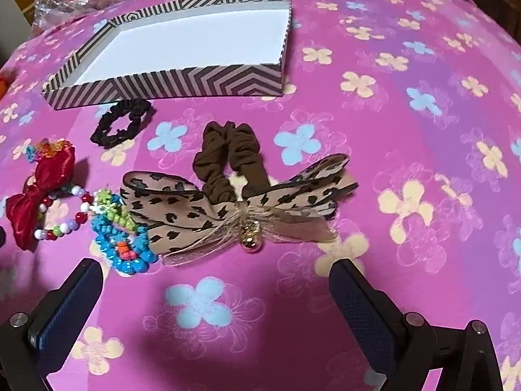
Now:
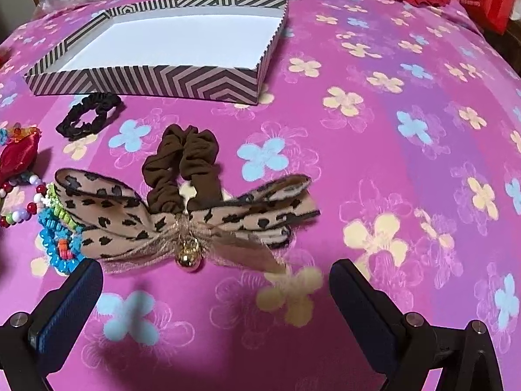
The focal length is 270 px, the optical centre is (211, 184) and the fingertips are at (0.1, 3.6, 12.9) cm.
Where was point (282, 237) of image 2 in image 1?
[329, 210]
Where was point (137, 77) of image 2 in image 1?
[165, 81]
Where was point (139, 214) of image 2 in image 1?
[204, 206]
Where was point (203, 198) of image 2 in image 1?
[254, 185]
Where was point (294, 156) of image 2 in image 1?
[325, 139]
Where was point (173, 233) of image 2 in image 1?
[235, 219]
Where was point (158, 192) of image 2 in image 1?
[212, 185]
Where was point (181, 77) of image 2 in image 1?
[209, 77]
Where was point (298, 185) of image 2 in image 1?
[338, 163]
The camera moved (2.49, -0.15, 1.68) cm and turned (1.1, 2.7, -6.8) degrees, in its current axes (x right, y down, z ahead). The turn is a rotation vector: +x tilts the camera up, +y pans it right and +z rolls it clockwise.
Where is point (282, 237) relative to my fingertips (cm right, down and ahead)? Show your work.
Match in image 1: (329, 210)
Lens distortion: too large to triangulate
Depth by eye ≈ 13.9 cm
Right of the camera ≈ 3.8 cm
Down from the camera ≈ 2.8 cm
From the fingertips = (right, down, depth) - fingertips = (3.8, 2.8, 13.9) - (0.1, 3.6, 12.9) = (3.7, -0.8, 1.0) cm
If I closed now, would that point be between the fingertips? maybe
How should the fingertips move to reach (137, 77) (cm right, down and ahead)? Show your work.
Match in image 1: (165, 81)
Lens distortion: too large to triangulate
Depth by eye ≈ 23.6 cm
Right of the camera ≈ -7.1 cm
Down from the camera ≈ -10.3 cm
From the fingertips = (right, down, depth) - fingertips = (-7.1, -10.3, 23.6) - (0.1, 3.6, 12.9) = (-7.2, -13.9, 10.7) cm
If I closed now, would that point be between the fingertips? no
